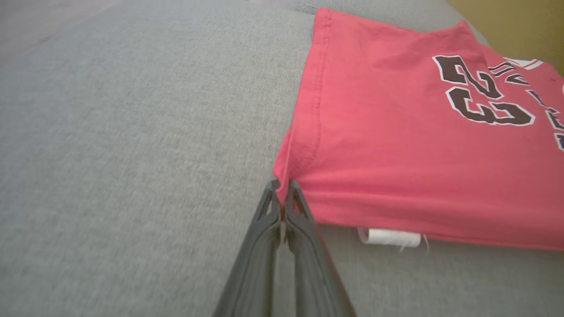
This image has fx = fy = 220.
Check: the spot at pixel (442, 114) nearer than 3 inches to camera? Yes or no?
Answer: no
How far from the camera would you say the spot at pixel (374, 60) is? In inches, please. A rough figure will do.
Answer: 8 inches
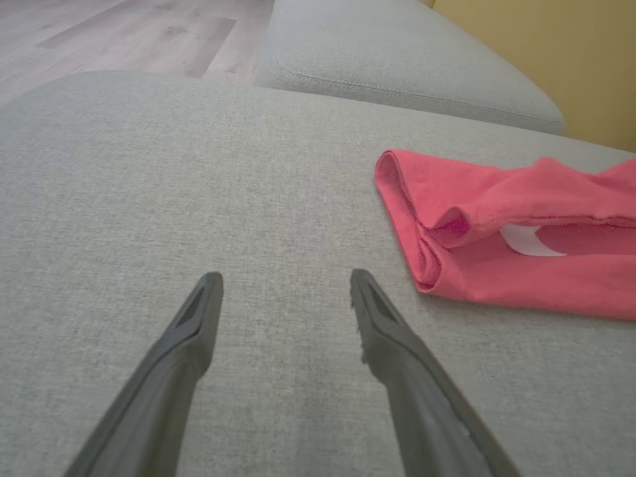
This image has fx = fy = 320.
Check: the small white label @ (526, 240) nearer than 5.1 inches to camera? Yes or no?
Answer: no
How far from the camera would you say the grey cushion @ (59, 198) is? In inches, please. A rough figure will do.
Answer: 7 inches
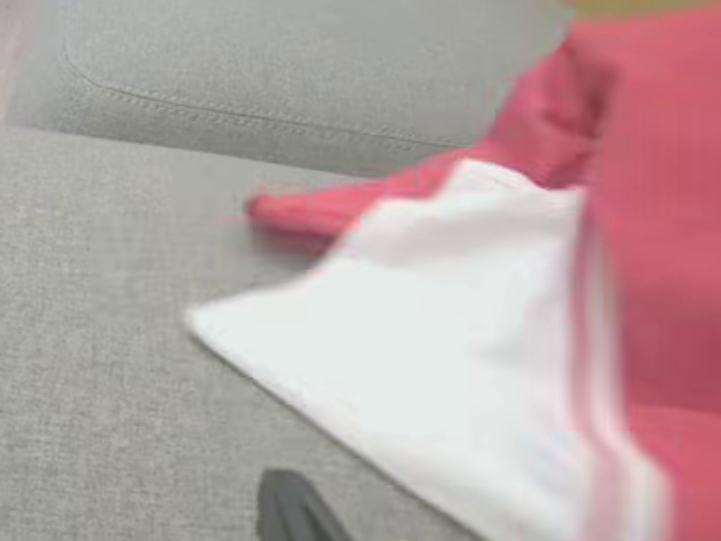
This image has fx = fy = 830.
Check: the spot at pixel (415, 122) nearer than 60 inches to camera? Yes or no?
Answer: yes
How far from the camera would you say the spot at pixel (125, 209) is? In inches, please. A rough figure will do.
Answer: 12 inches
